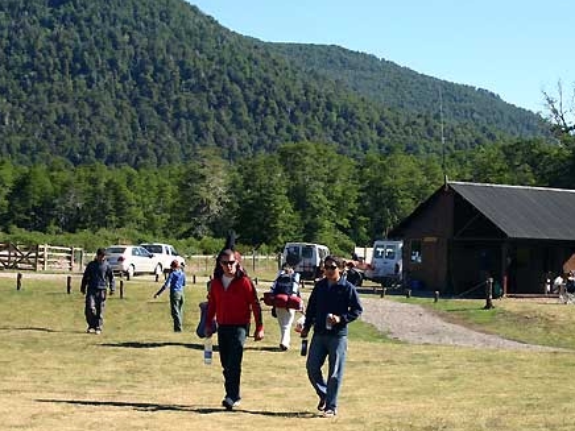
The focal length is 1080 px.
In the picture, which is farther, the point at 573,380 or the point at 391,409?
the point at 573,380

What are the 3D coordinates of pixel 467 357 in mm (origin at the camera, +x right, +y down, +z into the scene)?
(3595, 2846, 21548)

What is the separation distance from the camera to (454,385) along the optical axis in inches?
659

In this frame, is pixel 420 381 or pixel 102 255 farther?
pixel 102 255

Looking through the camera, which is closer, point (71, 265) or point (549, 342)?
point (549, 342)

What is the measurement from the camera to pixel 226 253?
13.6 meters

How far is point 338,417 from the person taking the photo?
1294 cm

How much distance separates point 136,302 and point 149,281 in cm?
1042

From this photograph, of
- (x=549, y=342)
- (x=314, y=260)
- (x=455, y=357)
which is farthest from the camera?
(x=314, y=260)

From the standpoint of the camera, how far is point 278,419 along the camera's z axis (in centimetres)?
1268

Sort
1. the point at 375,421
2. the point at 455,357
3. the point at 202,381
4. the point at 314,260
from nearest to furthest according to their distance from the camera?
1. the point at 375,421
2. the point at 202,381
3. the point at 455,357
4. the point at 314,260

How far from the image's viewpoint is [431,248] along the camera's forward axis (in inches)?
1973

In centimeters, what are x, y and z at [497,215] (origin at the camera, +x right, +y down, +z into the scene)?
(911, 0, 4667)

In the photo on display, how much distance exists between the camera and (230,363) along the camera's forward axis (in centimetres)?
1331

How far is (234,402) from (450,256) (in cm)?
3690

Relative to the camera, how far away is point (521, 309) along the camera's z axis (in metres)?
37.5

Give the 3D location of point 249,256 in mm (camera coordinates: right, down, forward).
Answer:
(-2558, 2787, 73988)

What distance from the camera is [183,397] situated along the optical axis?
572 inches

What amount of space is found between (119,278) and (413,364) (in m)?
21.2

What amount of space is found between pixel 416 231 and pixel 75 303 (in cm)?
2243

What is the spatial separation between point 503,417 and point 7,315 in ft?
64.4

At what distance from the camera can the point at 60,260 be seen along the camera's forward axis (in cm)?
5495

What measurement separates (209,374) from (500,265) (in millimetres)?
33527
